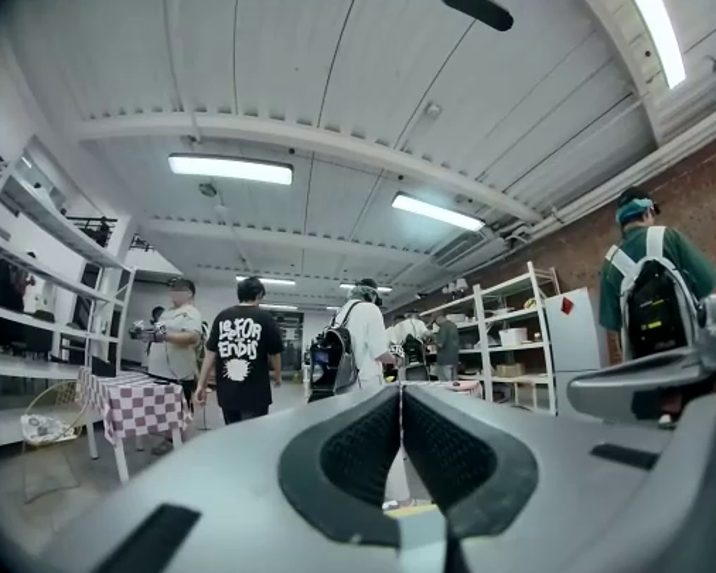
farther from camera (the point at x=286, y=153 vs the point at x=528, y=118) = The point at x=286, y=153.
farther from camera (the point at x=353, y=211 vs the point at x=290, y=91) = The point at x=353, y=211.
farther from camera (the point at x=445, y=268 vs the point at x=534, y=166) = The point at x=445, y=268.
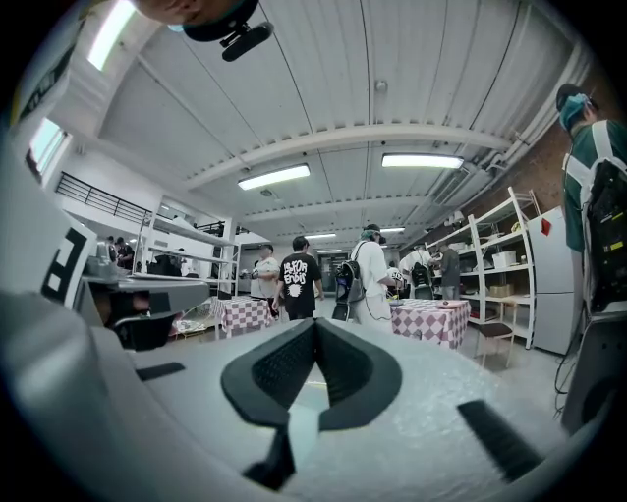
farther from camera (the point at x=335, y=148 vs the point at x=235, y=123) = The point at x=335, y=148.
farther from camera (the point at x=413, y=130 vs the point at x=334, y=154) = The point at x=334, y=154.
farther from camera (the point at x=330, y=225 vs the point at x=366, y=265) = The point at x=330, y=225.
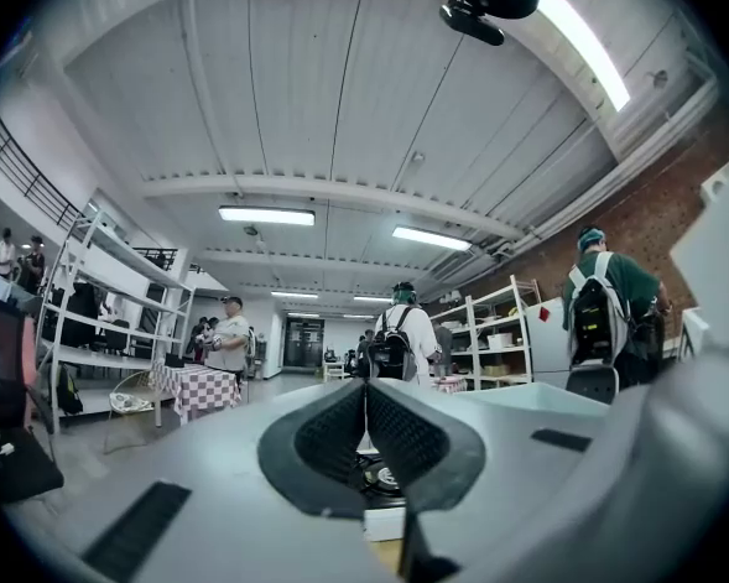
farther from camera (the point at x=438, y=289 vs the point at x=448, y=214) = The point at x=438, y=289.
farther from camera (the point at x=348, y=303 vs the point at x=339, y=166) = The point at x=348, y=303.
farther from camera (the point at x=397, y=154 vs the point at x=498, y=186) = The point at x=498, y=186.
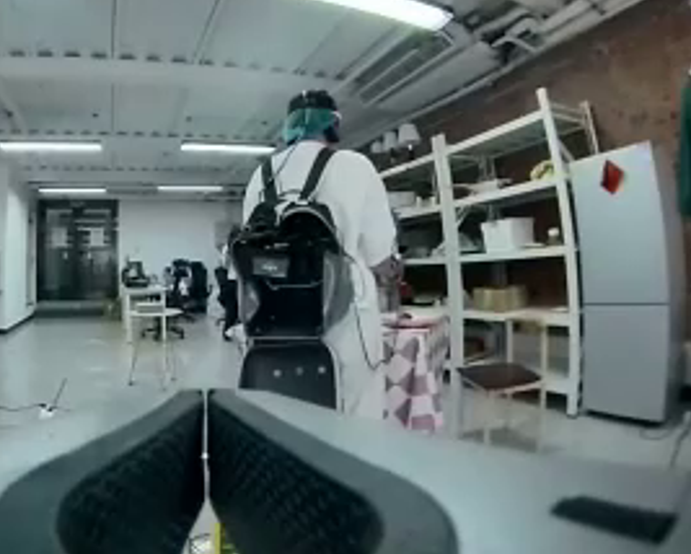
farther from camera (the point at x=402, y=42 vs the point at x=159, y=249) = The point at x=159, y=249.
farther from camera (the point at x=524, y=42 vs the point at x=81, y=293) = The point at x=81, y=293.
